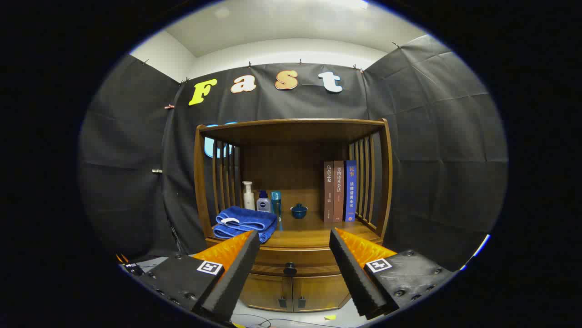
Input: Going by depth from the camera, is the teal bottle at 275,203 the nearer one relative to the folded blue towel at 245,222? Write 1 for yes and 0 for no.
Output: 0
Input: quick q: the cabinet at 293,192 farther from cam than the white pump bottle at 248,196? Write 1 for yes and 0 for no.
Output: 1
Input: Give me the direct distance from the dark round knob at 289,269 to the small dark teal lidded bowl at 299,211. Roughly is fine.
Output: 28 centimetres
Input: I need to know which of the countertop at 304,230 and the small dark teal lidded bowl at 299,211 is farther from the camera.
Output: the small dark teal lidded bowl
